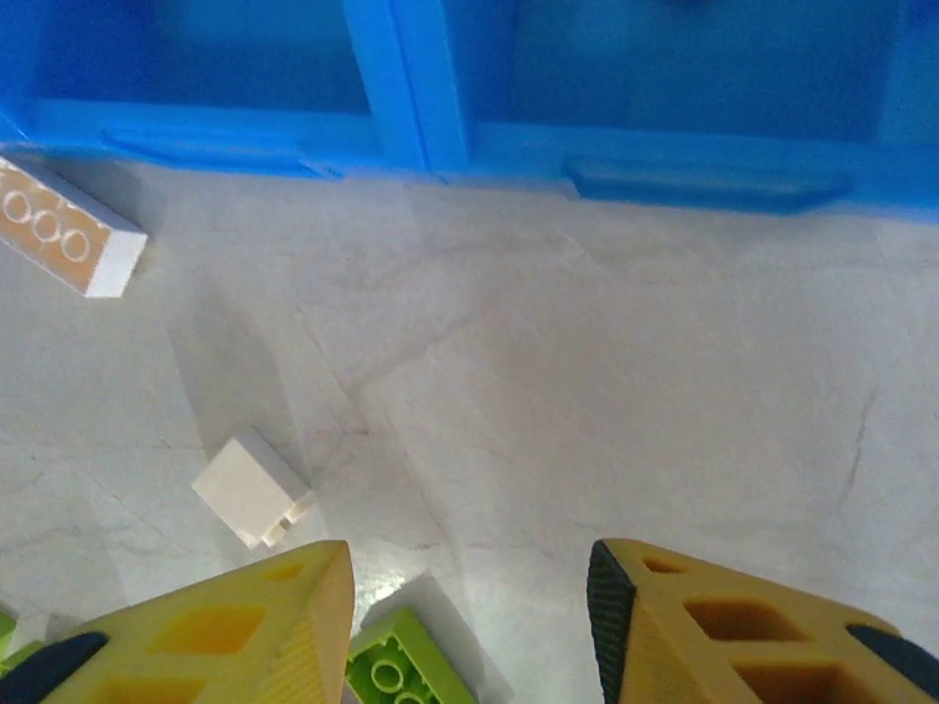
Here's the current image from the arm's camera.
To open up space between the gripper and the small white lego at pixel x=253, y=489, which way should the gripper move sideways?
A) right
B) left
A
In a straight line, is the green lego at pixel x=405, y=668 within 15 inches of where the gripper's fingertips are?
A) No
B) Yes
B
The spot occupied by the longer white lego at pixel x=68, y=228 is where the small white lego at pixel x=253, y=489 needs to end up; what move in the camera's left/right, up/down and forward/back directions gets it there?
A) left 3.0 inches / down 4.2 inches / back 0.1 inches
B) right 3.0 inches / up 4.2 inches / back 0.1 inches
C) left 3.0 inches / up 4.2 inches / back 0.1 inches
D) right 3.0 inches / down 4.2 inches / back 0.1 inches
C
